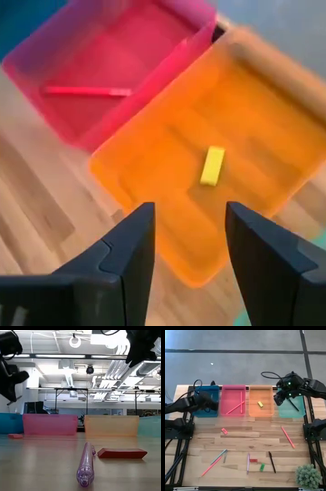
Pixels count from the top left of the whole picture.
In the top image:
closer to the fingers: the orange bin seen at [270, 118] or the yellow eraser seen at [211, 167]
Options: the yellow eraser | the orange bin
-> the yellow eraser
